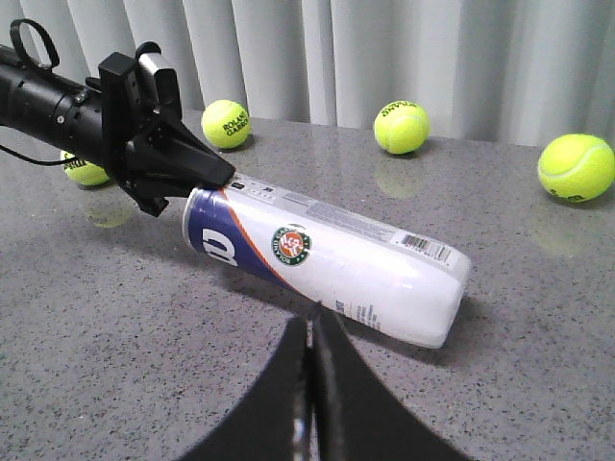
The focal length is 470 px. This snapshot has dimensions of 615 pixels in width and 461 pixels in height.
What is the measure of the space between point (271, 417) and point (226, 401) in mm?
264

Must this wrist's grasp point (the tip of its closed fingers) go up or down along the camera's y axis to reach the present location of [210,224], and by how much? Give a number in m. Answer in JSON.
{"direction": "up", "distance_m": 0.028}

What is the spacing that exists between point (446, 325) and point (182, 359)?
19.0 cm

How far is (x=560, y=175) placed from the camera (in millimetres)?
461

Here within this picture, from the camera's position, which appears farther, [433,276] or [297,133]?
[297,133]

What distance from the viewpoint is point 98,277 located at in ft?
1.465

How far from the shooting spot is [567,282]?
0.383 m

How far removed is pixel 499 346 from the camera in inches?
13.15

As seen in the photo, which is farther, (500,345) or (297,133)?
(297,133)

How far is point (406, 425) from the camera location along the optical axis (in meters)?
0.068

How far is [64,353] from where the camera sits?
0.366 meters

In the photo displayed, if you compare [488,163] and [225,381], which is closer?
[225,381]

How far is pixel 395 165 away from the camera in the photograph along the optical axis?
0.590 metres

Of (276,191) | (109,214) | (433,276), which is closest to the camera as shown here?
(433,276)

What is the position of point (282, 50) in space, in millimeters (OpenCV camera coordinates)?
(-34, -256, 721)

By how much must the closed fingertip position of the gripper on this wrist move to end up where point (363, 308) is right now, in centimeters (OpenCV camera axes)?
(3.7, 2.8, 20.2)

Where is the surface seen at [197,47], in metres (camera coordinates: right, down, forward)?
(-0.178, -0.286, 0.792)

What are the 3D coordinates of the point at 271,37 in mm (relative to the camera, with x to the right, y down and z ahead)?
(-49, -272, 713)

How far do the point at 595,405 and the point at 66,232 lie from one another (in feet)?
1.652

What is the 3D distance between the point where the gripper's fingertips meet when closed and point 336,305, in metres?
0.220

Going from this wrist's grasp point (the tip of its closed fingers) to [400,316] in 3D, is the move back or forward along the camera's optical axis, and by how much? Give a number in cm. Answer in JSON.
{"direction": "forward", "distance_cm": 18.8}

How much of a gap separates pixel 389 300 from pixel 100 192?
437 millimetres

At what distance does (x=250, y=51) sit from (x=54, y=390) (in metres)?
0.565

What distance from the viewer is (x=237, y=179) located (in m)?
0.385

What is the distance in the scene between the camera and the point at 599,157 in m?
0.449

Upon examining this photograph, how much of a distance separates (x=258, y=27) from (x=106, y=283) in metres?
0.455

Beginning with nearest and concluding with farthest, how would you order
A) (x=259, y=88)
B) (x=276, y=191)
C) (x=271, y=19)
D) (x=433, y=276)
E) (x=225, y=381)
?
(x=433, y=276), (x=225, y=381), (x=276, y=191), (x=271, y=19), (x=259, y=88)
